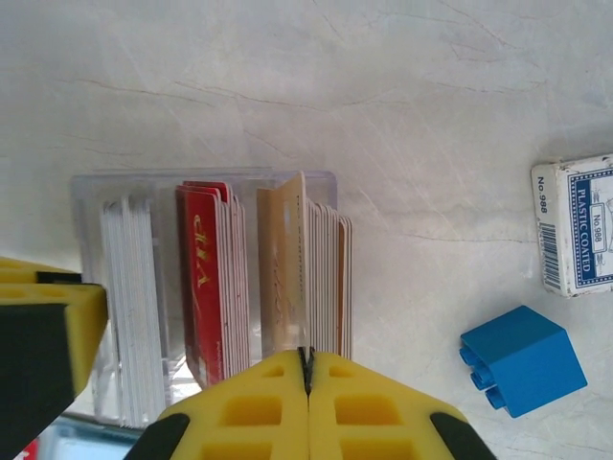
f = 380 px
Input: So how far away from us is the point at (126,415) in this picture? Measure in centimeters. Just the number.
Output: 14
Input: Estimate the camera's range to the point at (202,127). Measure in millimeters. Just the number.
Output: 183
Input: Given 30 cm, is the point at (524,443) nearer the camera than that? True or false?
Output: true
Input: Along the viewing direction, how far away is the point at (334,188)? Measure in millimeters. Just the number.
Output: 189
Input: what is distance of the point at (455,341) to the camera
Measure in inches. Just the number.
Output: 8
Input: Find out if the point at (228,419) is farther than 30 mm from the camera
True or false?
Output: true
